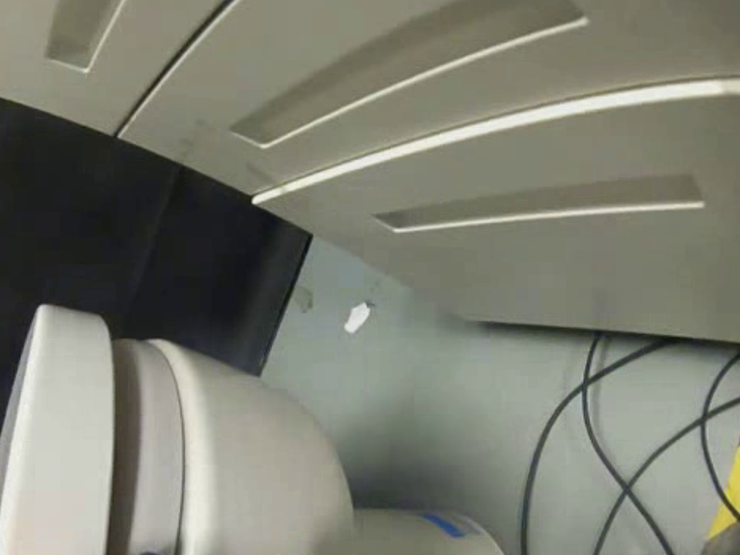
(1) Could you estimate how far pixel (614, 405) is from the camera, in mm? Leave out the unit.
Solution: 448
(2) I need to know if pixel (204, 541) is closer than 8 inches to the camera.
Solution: yes
